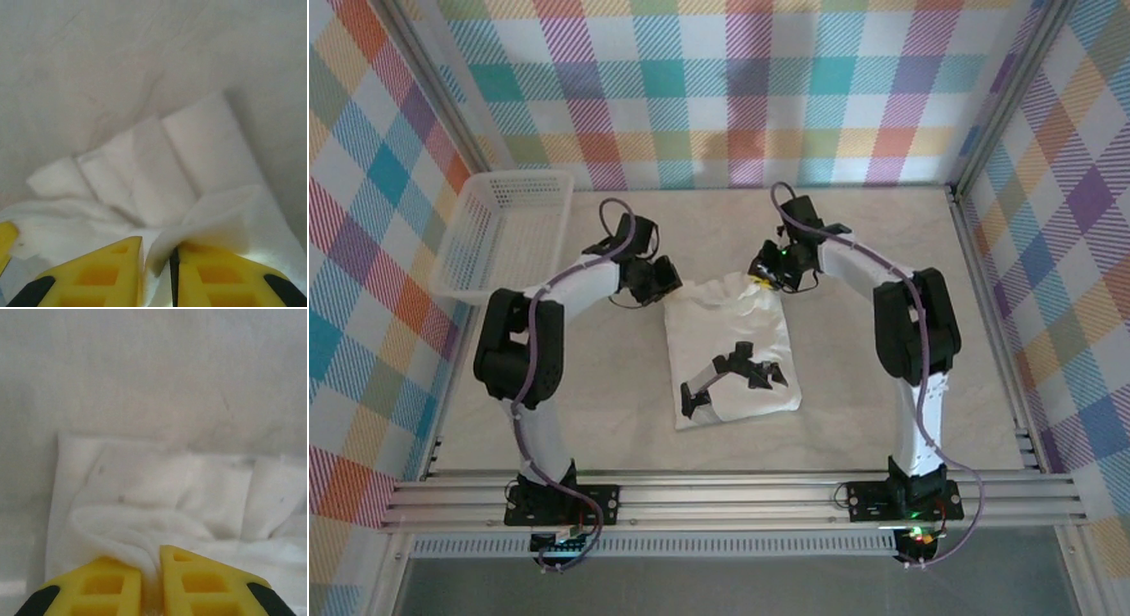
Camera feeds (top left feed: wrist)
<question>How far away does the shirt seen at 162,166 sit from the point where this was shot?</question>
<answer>roughly 0.157m</answer>
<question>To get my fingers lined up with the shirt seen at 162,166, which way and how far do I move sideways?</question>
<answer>right 0.004m</answer>
